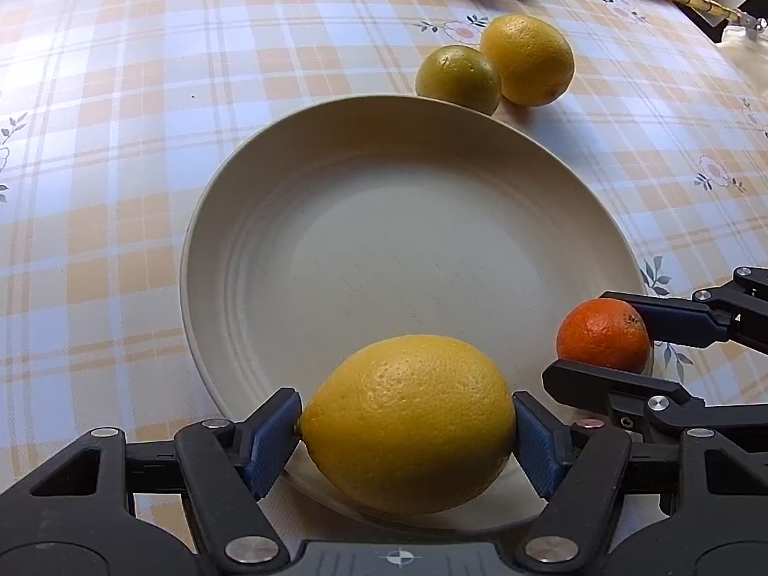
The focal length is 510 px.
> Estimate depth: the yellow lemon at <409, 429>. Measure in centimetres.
11.9 centimetres
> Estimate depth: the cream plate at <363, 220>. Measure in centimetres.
22.8 centimetres
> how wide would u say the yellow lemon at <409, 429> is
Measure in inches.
2.2 inches
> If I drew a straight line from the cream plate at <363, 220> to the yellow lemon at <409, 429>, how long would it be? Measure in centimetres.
12.7 centimetres
